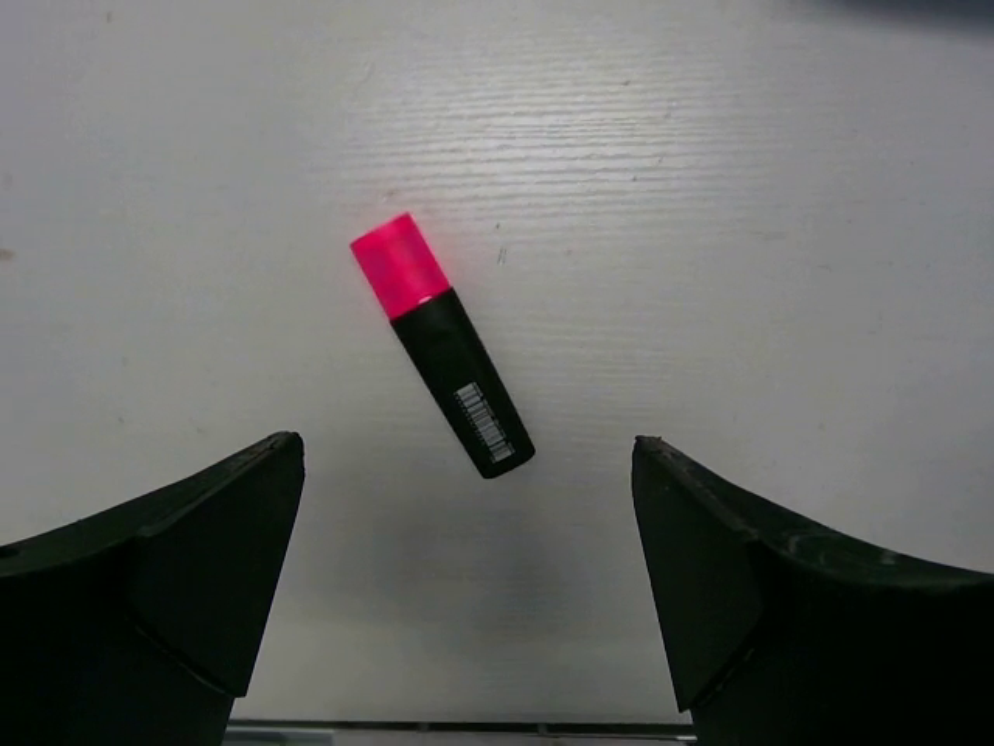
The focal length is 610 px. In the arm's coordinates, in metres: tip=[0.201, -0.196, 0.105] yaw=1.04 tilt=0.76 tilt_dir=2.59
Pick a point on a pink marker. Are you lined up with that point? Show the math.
Pink marker: at (441, 345)
Going straight down, the gripper lands at: (468, 396)
Offset right in the picture ≈ -0.010 m
Offset up in the picture ≈ 0.019 m
Picture right, in the arm's axes = (cos(yaw), sin(yaw)) = (cos(1.04), sin(1.04)) = (0.506, 0.862)
Picture up, in the arm's axes = (-sin(yaw), cos(yaw)) = (-0.862, 0.506)
Move = offset right · picture right + offset up · picture up = -0.010 · (0.506, 0.862) + 0.019 · (-0.862, 0.506) = (-0.021, 0.001) m
Target = tip + move = (0.201, -0.196) + (-0.021, 0.001) = (0.180, -0.195) m
Distance to move = √((-0.021)² + 0.001²) = 0.021 m
Lined up (within 0.02 m)? 0.021 ≥ 0.02, so no
